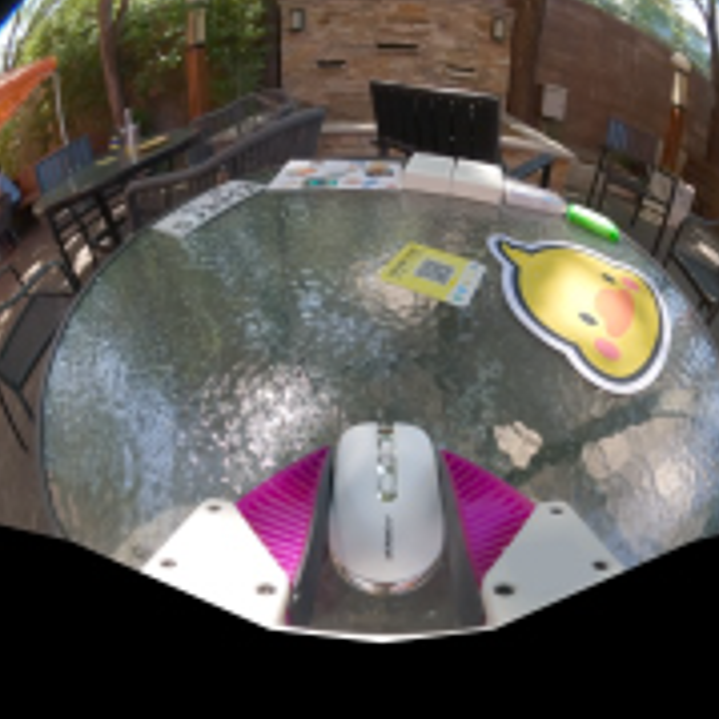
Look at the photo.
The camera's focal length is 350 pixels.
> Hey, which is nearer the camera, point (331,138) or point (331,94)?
Point (331,138) is in front.
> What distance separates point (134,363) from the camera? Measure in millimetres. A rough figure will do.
The camera is 254 mm from point (134,363).
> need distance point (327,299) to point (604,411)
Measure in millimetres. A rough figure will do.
About 249 mm.
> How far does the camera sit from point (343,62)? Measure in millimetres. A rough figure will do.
Its depth is about 2781 mm.
